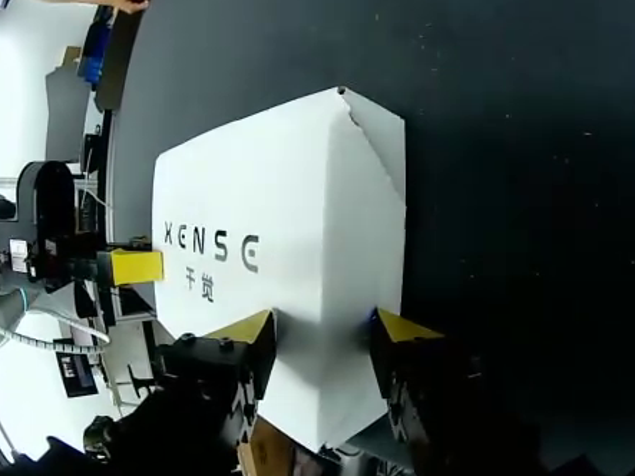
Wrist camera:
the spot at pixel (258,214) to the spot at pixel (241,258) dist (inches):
0.9
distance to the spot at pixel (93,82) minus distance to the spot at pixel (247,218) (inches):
58.0
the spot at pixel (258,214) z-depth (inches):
4.8
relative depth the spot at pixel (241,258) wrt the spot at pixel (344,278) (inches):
1.2
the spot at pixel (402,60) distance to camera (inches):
4.5
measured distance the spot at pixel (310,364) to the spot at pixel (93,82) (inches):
101.1
